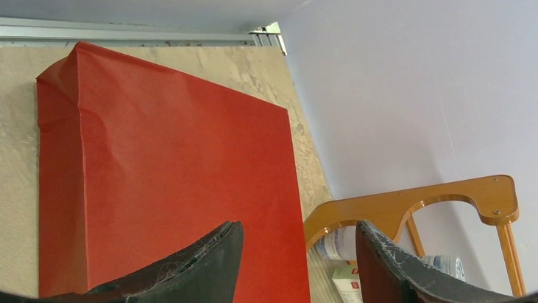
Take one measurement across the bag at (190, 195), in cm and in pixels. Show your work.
Real size ≈ 24.5 cm
Opposite edges: (39, 198), (299, 194)
Size in pixels = √((299 − 39)² + (198 − 194)²) = 260 px
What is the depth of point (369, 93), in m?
0.555
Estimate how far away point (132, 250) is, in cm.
21.9
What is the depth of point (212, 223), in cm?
28.1
